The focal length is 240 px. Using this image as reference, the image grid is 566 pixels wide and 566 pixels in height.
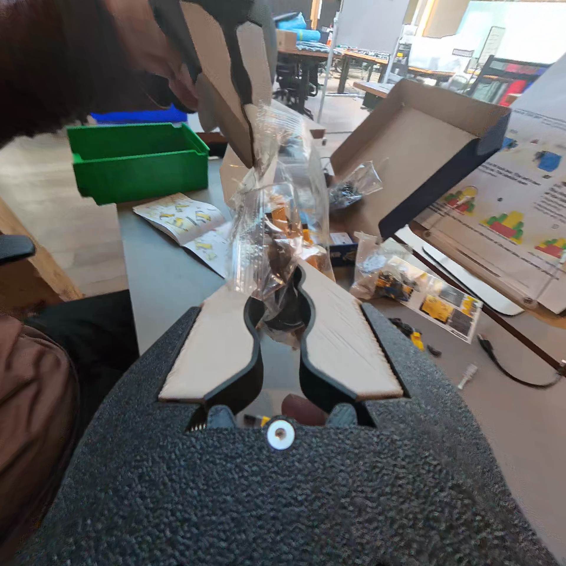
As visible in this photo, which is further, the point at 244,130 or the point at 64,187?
the point at 64,187

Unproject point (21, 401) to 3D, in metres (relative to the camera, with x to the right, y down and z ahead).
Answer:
(-0.319, 0.145, 0.290)

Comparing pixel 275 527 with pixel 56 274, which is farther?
pixel 56 274

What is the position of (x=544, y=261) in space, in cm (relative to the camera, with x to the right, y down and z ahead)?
(42.1, -3.4, 38.2)

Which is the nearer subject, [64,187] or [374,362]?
[374,362]

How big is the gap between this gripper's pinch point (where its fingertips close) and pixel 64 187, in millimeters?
2452

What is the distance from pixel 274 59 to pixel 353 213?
0.42 m

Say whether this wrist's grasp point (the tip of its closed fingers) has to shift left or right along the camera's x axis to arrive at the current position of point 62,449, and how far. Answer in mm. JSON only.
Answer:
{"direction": "left", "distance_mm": 297}

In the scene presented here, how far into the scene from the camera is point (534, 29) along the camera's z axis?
292.6 centimetres

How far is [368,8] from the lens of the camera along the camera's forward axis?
7.943 feet

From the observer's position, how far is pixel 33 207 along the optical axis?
1.61 m

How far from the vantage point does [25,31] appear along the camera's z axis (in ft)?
0.64

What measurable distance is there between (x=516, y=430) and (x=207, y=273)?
523mm

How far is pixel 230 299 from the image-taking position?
0.10m

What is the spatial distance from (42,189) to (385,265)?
2.46 metres

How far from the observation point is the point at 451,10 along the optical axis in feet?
12.07

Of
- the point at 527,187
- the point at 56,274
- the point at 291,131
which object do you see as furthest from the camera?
the point at 56,274

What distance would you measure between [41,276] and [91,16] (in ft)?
3.28

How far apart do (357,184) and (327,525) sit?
1.900 feet

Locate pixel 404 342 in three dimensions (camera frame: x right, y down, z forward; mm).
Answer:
(41, 20, 80)

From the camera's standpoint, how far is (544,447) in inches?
12.10

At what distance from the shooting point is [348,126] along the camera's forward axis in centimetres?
369.8

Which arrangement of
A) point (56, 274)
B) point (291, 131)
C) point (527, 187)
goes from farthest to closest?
1. point (56, 274)
2. point (527, 187)
3. point (291, 131)

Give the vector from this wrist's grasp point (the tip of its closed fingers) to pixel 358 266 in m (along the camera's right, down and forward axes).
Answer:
(0.141, -0.017, 0.287)

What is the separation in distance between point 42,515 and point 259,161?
47.3cm

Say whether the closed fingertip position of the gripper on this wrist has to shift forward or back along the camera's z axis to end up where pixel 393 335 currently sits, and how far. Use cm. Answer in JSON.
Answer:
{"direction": "back", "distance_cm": 7.0}

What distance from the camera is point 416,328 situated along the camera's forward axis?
417 millimetres
